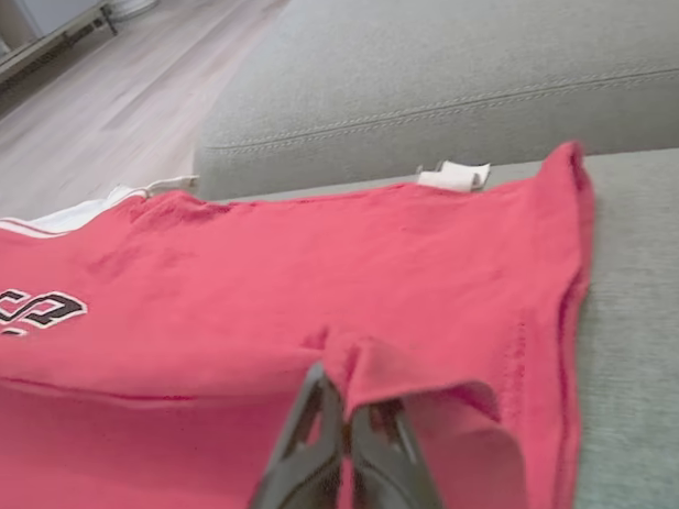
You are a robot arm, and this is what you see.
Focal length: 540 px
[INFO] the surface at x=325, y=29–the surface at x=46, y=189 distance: 122cm.
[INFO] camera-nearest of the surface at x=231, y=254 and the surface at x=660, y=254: The surface at x=660, y=254.
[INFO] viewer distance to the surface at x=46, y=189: 152cm.
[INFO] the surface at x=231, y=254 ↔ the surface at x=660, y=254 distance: 18cm.
